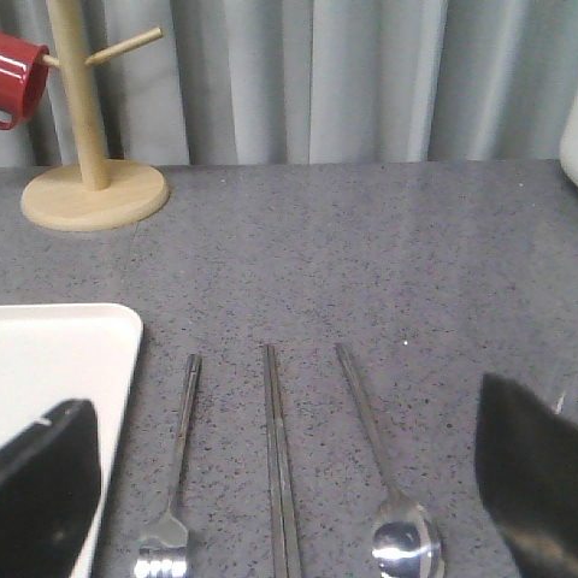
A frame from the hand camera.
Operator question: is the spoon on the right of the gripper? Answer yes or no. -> yes
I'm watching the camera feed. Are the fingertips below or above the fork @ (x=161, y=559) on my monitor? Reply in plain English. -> The fingertips appear above the fork @ (x=161, y=559) in the image.
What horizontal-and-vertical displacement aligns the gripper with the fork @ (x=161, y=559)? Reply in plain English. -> Needs 6.4 centimetres to the left and 17.0 centimetres down to point at the fork @ (x=161, y=559).
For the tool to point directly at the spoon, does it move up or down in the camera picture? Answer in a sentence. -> It has to go down to point at the spoon.
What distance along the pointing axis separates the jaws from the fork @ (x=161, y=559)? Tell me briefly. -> Something like 13.5 centimetres.
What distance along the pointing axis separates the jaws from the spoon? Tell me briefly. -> 15.0 centimetres in the pointing direction.
